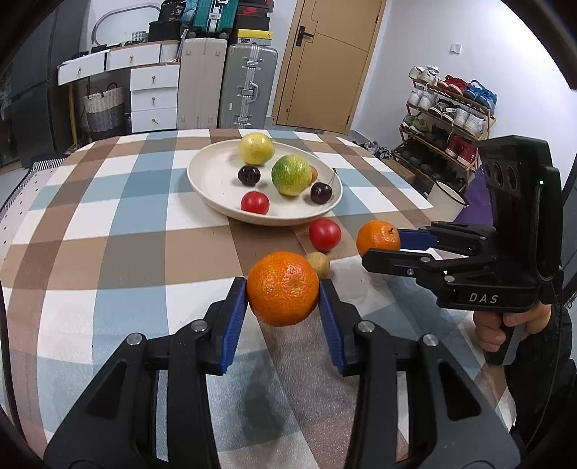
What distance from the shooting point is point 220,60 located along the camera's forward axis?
1.098 m

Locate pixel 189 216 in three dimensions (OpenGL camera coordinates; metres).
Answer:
(-0.097, 0.010, -0.219)

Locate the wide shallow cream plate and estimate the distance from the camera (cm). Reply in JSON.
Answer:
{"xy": [202, 180], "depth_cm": 26.0}

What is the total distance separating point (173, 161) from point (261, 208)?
0.187 metres

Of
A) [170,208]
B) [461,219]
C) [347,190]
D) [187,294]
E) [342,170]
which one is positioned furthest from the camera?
[461,219]

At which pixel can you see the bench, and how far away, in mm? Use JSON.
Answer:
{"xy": [108, 253], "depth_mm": 159}

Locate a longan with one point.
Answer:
[318, 264]

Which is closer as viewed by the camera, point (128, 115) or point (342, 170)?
point (342, 170)

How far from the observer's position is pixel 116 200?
21.1 centimetres

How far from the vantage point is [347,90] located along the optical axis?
6.395 feet

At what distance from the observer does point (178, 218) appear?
0.701 feet

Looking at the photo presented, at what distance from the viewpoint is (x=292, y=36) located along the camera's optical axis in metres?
1.433

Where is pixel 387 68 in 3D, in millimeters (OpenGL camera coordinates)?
(1047, 1568, -1614)

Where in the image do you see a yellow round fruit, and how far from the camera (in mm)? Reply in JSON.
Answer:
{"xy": [256, 149], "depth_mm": 290}

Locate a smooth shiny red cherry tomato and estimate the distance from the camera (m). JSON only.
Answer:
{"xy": [325, 235], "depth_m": 0.203}

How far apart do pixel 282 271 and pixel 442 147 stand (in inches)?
62.84

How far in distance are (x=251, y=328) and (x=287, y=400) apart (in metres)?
0.059

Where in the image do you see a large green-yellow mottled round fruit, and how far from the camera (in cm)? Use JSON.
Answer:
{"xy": [291, 175], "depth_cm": 24.1}

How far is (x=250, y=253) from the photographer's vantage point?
0.200m

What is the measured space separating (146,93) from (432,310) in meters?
1.680

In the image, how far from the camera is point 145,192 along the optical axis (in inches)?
9.17

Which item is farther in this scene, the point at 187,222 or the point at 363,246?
the point at 187,222

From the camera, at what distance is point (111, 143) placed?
31.9cm
